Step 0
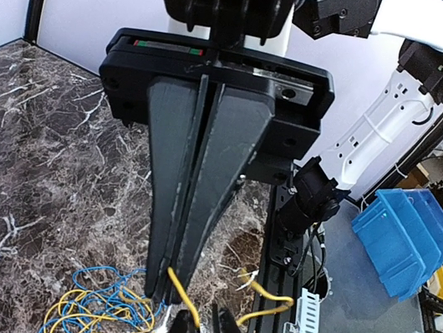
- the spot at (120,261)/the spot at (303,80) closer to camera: spot at (303,80)
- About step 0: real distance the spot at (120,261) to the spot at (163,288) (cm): 27.5
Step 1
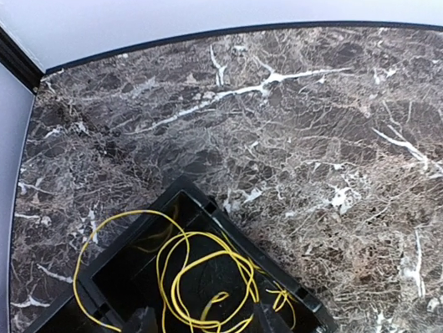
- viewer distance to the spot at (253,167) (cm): 29.8
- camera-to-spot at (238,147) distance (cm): 30.8
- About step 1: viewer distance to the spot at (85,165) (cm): 32.1
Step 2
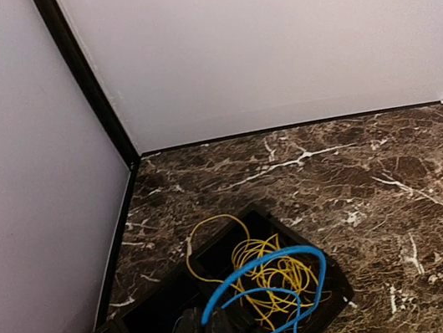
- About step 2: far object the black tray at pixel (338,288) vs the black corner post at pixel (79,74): black corner post
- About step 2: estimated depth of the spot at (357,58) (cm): 51.2
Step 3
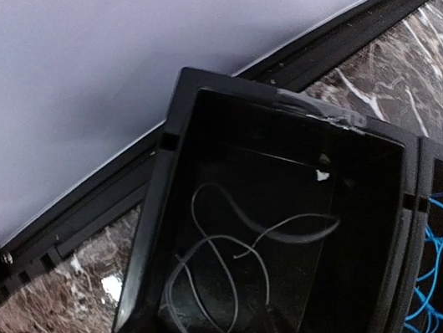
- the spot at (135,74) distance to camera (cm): 15.2
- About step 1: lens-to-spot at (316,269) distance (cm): 25.4
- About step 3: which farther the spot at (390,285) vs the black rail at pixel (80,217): black rail at pixel (80,217)
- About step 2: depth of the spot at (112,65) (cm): 52.2
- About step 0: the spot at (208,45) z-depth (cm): 11.1
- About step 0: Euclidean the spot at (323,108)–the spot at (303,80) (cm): 1.5
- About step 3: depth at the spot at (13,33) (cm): 7.4
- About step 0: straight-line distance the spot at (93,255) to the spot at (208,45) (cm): 30.4
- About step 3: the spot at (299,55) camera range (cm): 25.4
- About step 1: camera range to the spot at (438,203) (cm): 25.9
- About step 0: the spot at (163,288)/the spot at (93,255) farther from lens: spot at (93,255)
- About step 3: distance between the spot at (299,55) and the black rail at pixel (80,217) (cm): 24.3
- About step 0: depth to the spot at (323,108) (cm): 11.9
